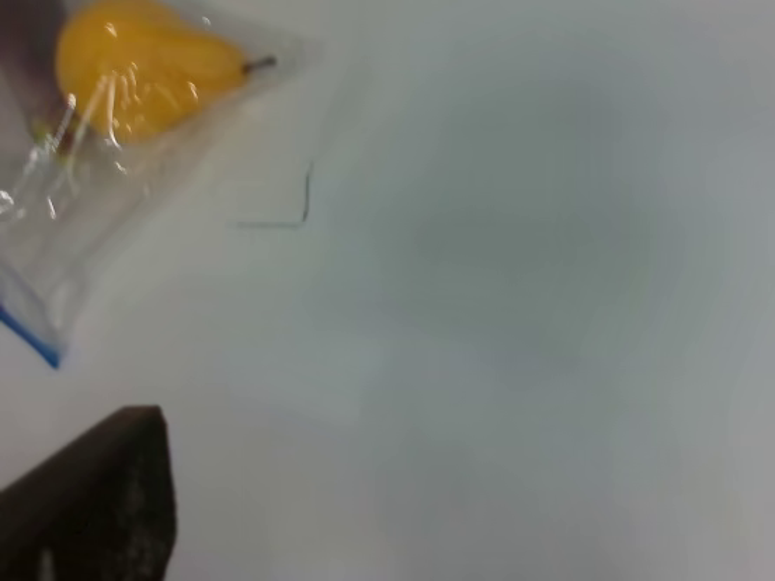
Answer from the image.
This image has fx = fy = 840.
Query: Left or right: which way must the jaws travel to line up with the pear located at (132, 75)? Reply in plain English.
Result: I'd say left.
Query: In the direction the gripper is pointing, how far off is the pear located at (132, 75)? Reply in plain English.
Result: I'd say 37.2cm.
